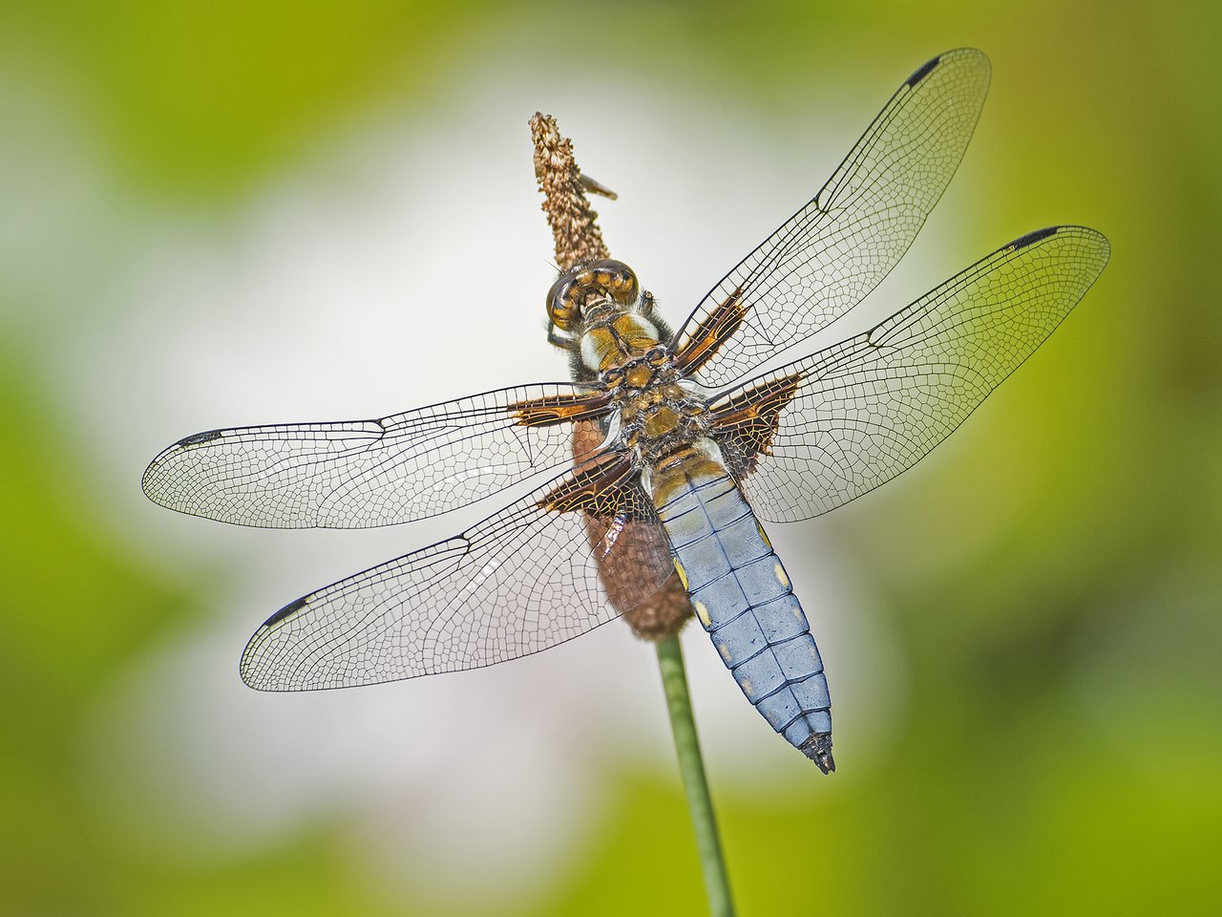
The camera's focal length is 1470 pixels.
What's the depth to the dragonfly at [657, 437]?
a: 10.6 cm
b: 5.7 cm
c: 19.7 cm
d: 3.1 cm
=> a
length the dragonfly at [657, 437] please
a: 7.0 cm
b: 3.4 cm
c: 0.8 cm
d: 1.6 cm
=> a
